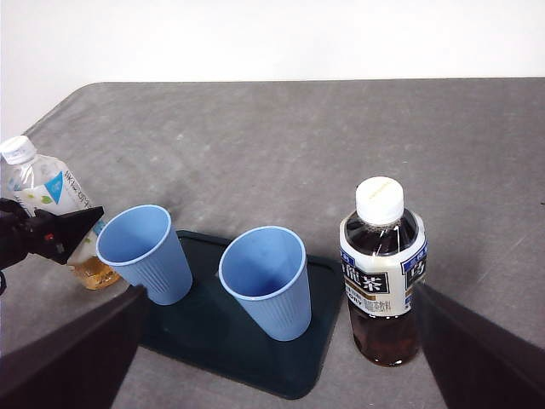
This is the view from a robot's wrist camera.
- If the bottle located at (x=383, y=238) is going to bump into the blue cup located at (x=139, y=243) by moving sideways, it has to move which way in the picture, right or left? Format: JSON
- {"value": "left"}
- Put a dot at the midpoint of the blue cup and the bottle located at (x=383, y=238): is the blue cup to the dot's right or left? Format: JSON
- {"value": "left"}
